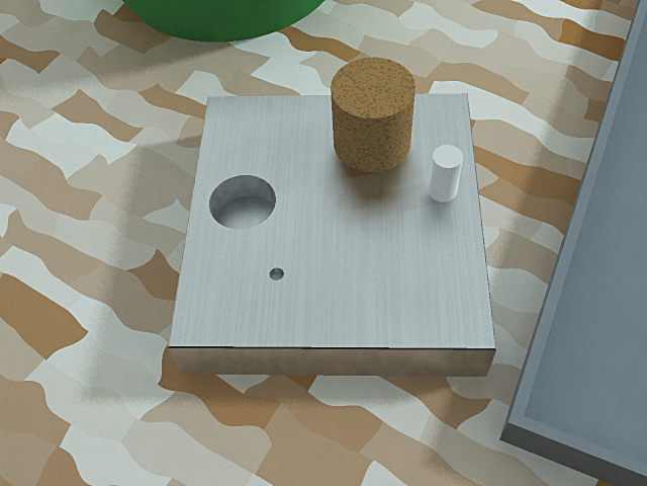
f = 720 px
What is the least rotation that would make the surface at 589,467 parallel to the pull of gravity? 0 degrees.
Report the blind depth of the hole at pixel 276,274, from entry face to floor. 0.3 cm.
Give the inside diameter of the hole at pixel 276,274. 0.5 cm.
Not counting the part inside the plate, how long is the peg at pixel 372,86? 2.9 cm.
